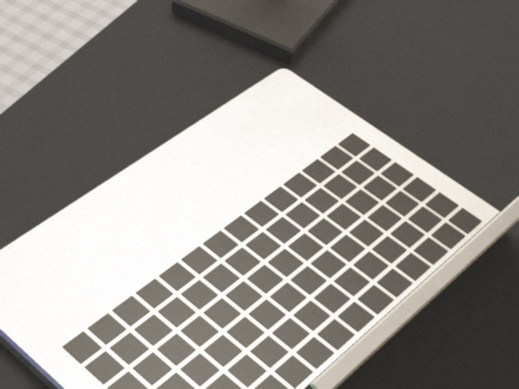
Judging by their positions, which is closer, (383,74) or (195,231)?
(195,231)

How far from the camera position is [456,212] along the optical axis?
2.455ft

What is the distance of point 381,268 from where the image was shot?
0.708 m

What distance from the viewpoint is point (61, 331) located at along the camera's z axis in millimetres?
653

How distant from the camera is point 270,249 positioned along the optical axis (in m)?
0.710

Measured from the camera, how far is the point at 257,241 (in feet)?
2.339

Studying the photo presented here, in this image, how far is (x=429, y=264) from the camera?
28.15 inches

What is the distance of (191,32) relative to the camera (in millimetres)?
868

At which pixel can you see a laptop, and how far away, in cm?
[242, 254], 70.5 cm

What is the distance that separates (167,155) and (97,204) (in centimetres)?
6.4

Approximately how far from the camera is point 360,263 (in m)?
0.709

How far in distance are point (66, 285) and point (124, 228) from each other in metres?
0.057

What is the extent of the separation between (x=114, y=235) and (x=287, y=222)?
110 mm

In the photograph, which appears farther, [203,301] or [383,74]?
[383,74]

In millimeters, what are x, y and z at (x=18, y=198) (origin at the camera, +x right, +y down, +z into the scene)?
(-156, 2, 735)

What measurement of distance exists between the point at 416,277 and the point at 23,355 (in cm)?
24.3

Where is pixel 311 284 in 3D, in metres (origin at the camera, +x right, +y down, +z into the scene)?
(0.032, 0.055, 0.694)

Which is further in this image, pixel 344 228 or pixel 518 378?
pixel 344 228
